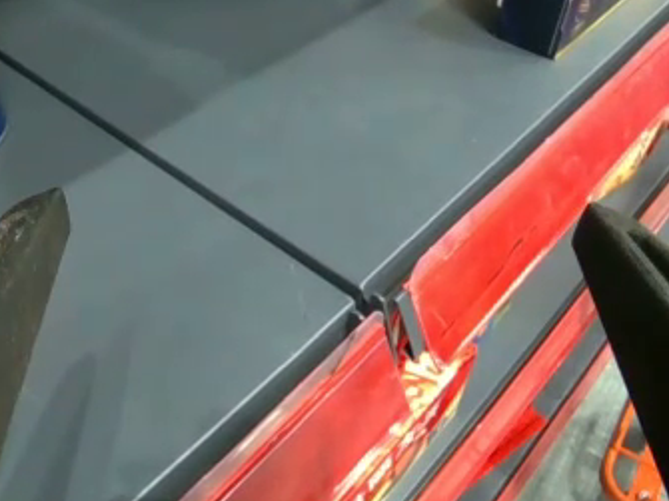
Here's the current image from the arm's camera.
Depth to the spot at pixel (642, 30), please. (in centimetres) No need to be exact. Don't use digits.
thirty-eight centimetres
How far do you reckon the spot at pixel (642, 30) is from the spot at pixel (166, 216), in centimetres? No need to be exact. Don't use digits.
twenty-nine centimetres
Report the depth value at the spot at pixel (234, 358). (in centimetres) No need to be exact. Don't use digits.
twenty-one centimetres
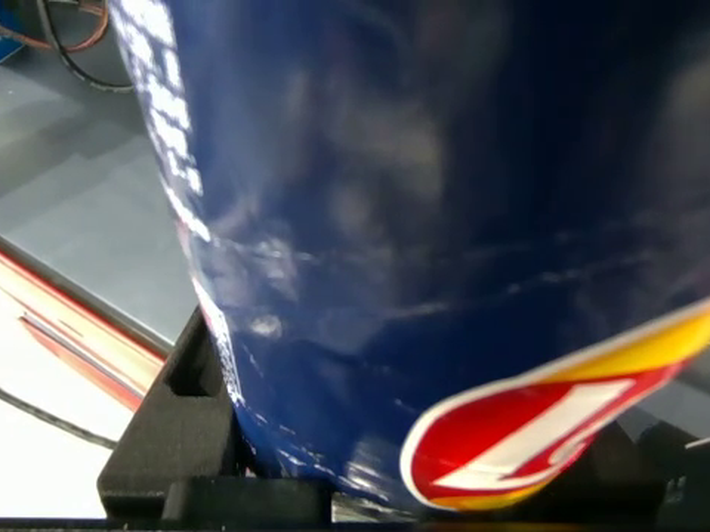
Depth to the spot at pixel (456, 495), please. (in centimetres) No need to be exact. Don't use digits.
seven centimetres
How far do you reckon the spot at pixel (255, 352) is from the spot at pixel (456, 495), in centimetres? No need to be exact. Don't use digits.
four centimetres
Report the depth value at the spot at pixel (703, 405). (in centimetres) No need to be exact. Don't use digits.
twenty-six centimetres
